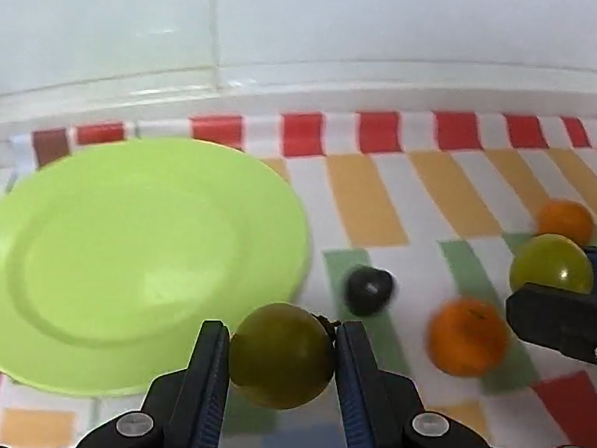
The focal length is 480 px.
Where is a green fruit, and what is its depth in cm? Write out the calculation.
Position in the image: (280, 346)
Edges: (243, 321), (320, 392)
Apparent size = √((320 - 243)² + (392 - 321)²) = 105 px
True size ≈ 2.7 cm
Depth = focal length · true size / apparent size = 480 · 2.7 / 105 = 12.3 cm
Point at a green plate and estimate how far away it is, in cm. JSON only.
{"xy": [93, 273], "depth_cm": 27.2}
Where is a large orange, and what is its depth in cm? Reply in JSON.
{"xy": [466, 336], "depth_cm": 21.0}
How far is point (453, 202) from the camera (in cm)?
33.7
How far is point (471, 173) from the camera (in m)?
0.37
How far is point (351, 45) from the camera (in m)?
0.38
